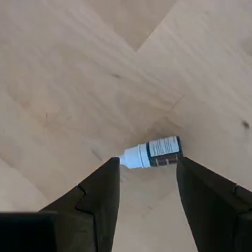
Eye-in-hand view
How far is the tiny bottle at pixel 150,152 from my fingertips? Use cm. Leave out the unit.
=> 4.5
